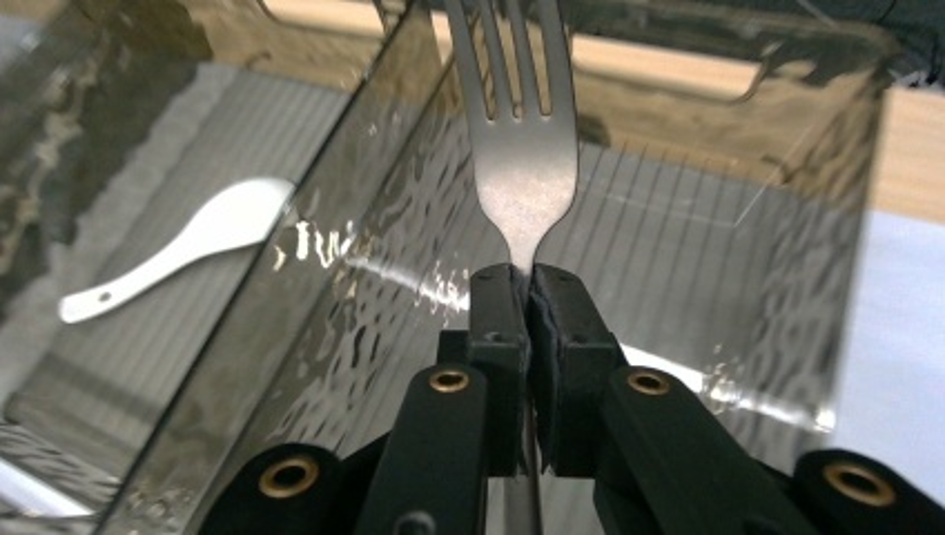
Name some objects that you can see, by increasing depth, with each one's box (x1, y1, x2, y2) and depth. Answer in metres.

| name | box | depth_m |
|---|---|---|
| white paper sheet | [831, 212, 945, 504] | 0.191 |
| white spoon | [58, 178, 294, 323] | 0.254 |
| clear plastic tray | [0, 0, 386, 533] | 0.297 |

